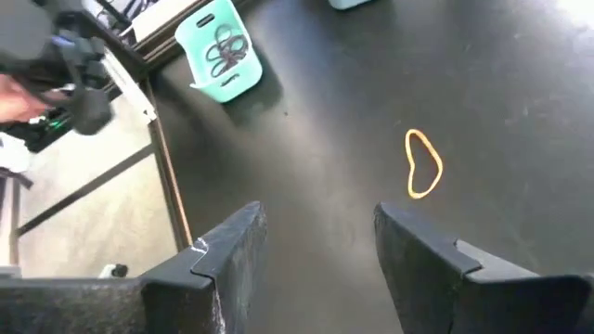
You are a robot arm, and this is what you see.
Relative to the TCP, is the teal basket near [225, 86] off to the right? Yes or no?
No.
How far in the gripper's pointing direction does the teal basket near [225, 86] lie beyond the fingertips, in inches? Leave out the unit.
13.6
